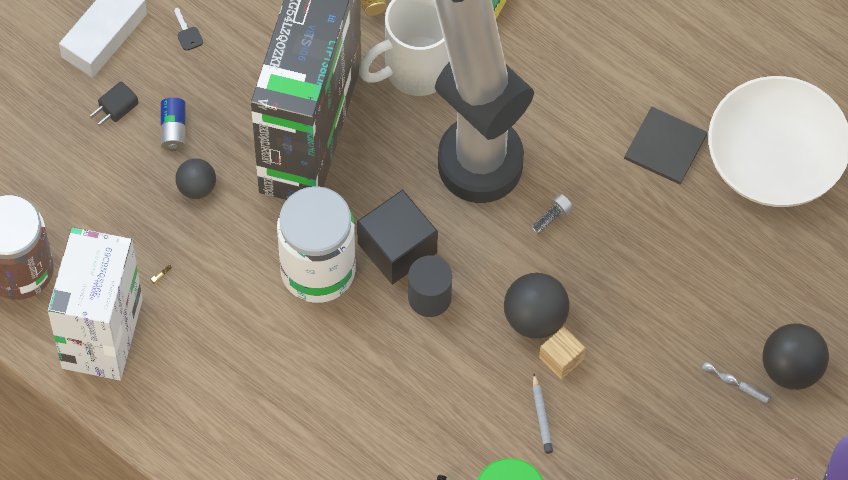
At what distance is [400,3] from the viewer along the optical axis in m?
3.473

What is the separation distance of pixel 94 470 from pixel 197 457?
0.728 metres

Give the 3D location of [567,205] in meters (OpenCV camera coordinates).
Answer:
(0.148, -0.036, 3.459)

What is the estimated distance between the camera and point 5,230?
3.338 meters

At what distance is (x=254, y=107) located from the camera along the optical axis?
3.297m

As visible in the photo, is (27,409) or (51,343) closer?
(51,343)

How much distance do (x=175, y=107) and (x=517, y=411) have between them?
48.2 centimetres

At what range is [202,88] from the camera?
3.533m

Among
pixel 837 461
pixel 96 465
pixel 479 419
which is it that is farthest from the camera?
pixel 96 465

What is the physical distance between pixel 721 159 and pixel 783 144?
73 mm

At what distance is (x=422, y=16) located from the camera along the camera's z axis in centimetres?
351.4

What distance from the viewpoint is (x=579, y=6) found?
140.78 inches

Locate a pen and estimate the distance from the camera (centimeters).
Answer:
[542,416], 337.8 centimeters

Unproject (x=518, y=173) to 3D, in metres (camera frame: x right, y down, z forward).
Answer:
(0.097, -0.069, 3.465)

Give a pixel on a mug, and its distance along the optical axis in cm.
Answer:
(409, 48), 343.5 cm

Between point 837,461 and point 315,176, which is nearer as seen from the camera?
point 837,461

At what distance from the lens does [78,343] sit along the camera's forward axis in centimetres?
332.8

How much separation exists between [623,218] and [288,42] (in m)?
0.414

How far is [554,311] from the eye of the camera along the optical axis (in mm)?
3372
